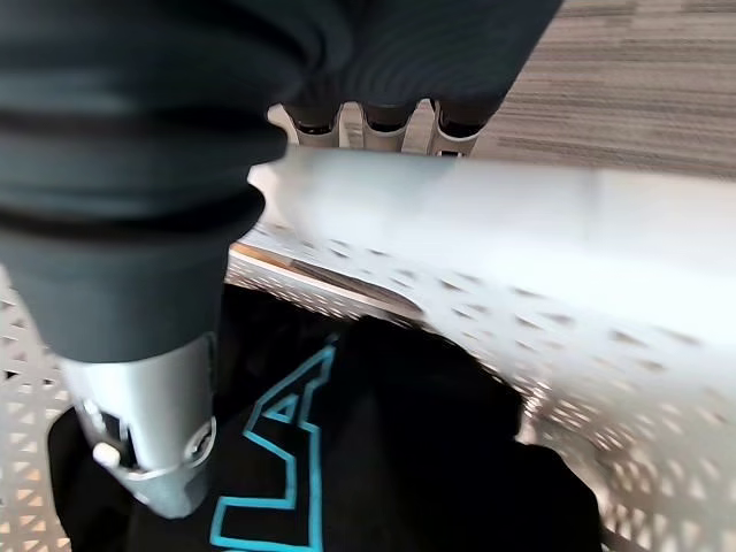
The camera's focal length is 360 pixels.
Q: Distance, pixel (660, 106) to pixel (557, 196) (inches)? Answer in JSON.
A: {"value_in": 27}
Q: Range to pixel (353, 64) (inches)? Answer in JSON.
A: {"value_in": 3}
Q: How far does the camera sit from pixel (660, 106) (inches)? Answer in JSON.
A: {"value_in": 21}
